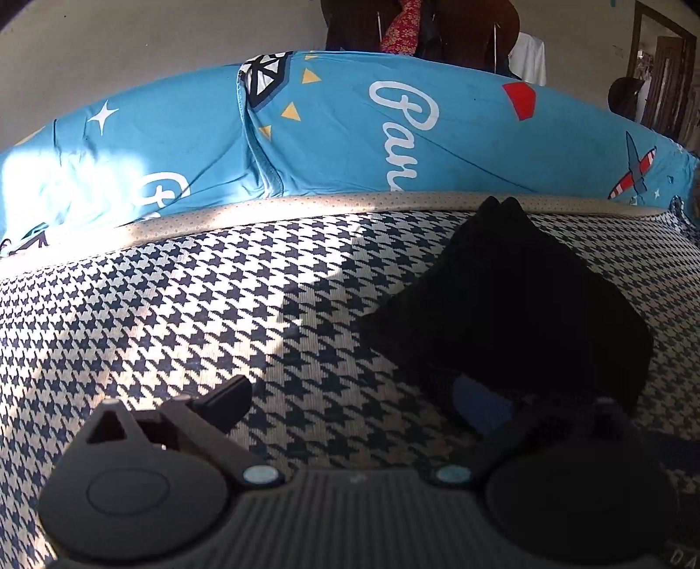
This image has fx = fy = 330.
How far away does the spot at pixel 536,521 sit from the point where this was shot (cm)?
Answer: 4.0 cm
How much distance separates the camera from the spot at pixel 458,135 (cm)?
Answer: 34.1 cm
Which one is closer to the lens, the spot at pixel 591,340 or the spot at pixel 290,238, in this image?
Answer: the spot at pixel 591,340
I want to know how far the spot at pixel 536,521 is from the spot at pixel 404,257. Give it in cm.
Answer: 26.5 cm
Looking at this photo, is the spot at pixel 404,257 farther from the camera than the spot at pixel 328,463? Answer yes or no.
Answer: yes
